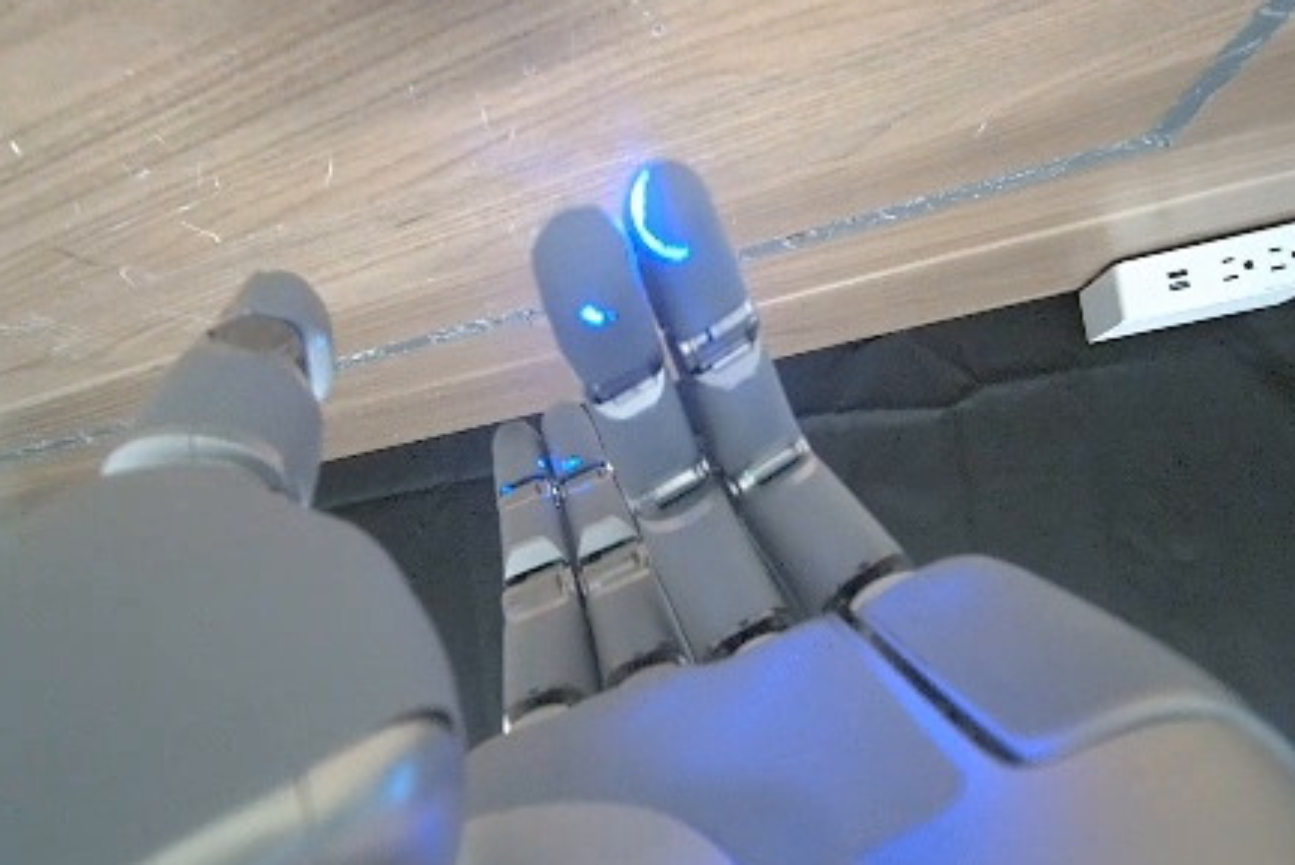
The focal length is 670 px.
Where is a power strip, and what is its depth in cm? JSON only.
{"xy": [1224, 276], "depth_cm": 49.9}
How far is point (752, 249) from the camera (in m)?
0.39
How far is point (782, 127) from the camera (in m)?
0.28
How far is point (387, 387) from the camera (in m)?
0.53
